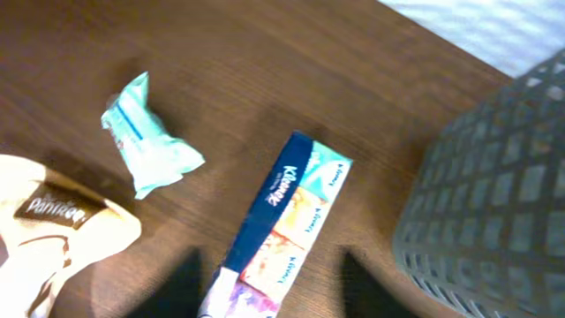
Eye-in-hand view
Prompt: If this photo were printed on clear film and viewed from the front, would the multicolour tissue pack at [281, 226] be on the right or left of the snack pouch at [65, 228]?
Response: Right

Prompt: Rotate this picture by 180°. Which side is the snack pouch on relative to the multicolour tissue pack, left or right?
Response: Right

